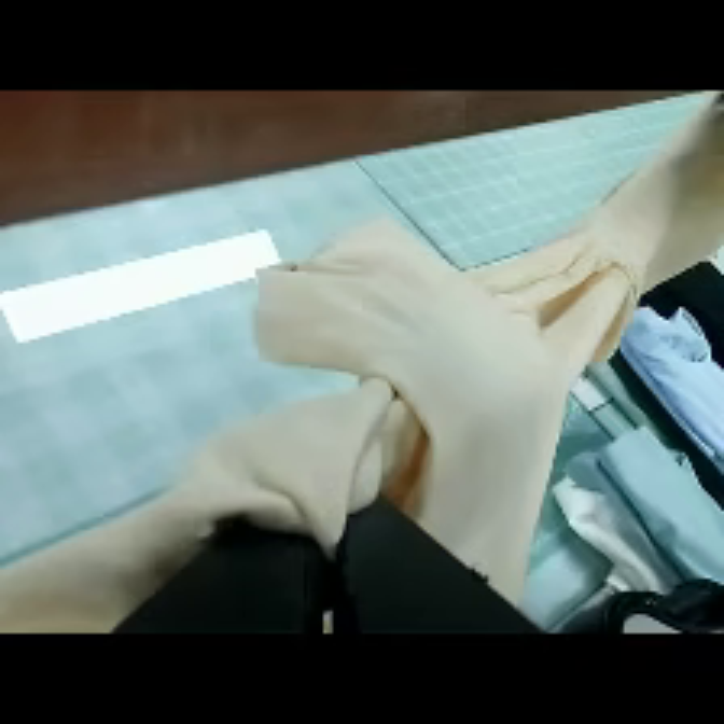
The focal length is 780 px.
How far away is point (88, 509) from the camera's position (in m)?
0.689

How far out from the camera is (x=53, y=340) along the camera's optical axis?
0.784 m

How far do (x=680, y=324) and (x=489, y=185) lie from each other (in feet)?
1.244

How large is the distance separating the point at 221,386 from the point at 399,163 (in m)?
0.571

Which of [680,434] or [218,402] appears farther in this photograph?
[680,434]

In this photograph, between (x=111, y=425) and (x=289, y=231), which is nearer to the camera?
(x=111, y=425)

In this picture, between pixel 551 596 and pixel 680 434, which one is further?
pixel 680 434

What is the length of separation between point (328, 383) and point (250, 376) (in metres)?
0.091

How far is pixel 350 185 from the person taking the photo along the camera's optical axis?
1138 millimetres

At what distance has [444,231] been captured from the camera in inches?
45.36

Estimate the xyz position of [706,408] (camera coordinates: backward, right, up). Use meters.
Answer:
(-1.035, 0.492, -0.046)

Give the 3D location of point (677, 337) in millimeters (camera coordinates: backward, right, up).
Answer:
(-1073, 470, 51)

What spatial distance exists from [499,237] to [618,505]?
481 millimetres

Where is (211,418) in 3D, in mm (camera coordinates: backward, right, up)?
(-796, -129, -45)

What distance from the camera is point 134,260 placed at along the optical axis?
893 millimetres

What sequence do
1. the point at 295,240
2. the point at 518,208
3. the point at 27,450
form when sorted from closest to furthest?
the point at 27,450 < the point at 295,240 < the point at 518,208

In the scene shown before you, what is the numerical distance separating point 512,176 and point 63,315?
825mm

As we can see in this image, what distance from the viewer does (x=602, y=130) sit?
1556 millimetres

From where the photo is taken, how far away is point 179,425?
777mm

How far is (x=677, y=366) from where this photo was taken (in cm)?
105.6

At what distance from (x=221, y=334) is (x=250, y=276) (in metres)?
0.108

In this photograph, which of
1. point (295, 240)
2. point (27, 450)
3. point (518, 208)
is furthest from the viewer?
point (518, 208)

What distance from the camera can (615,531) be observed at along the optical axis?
86.9cm
